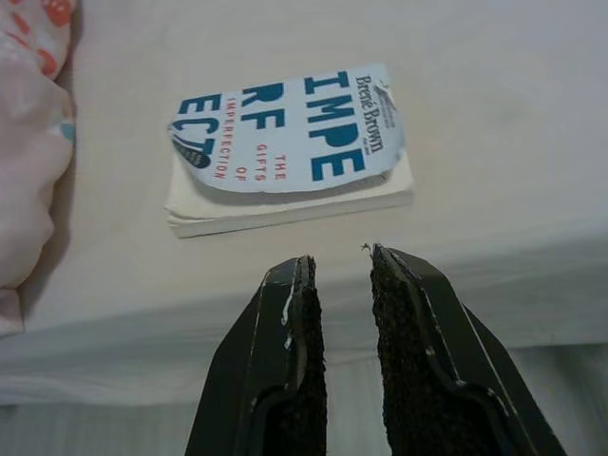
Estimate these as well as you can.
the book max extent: 20 cm
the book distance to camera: 31 cm
